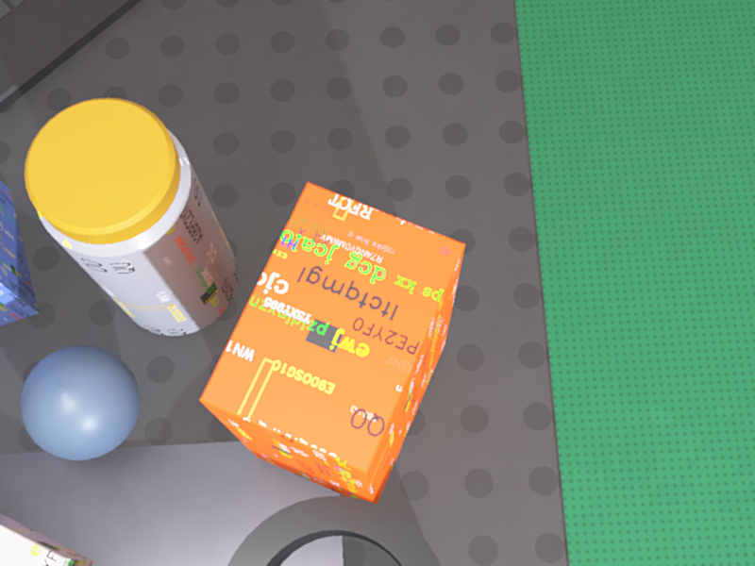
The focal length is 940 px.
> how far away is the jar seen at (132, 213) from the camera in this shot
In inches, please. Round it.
15
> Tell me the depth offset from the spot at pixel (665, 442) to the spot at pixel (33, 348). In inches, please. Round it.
-32
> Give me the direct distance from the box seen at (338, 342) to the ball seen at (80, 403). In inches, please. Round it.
6
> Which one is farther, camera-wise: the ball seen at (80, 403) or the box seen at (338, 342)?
ball
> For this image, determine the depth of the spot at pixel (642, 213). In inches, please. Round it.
56
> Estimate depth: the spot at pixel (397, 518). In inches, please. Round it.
17
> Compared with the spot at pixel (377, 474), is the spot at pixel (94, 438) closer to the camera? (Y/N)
N
